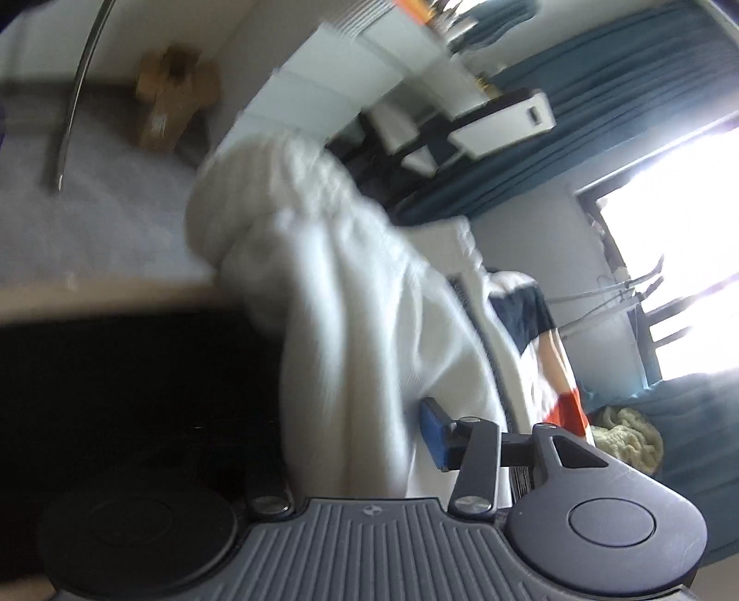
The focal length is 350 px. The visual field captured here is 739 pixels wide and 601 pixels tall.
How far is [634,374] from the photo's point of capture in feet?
4.657

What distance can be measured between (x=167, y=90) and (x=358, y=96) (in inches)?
24.32

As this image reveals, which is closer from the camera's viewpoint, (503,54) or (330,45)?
(330,45)

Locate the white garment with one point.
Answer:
(360, 301)

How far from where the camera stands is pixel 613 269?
5.018ft

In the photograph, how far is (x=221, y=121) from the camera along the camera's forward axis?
0.871 m

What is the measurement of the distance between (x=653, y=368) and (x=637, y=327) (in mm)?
245

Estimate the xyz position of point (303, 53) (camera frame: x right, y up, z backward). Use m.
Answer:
(-0.193, 0.715, -0.697)

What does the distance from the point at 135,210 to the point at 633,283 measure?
193.6cm

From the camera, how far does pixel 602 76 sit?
1284 mm

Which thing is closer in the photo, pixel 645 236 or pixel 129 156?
pixel 129 156

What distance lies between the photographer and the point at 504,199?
5.805ft

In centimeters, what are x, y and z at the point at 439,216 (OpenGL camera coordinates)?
(36.2, 61.1, -188.1)

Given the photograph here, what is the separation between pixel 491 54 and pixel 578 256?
125.7cm

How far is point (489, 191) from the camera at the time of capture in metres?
1.787

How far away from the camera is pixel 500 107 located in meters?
0.952

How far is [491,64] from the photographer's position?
141.5 centimetres

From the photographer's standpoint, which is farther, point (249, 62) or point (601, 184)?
point (601, 184)

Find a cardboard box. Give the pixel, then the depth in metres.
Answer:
(172,101), 0.757 metres
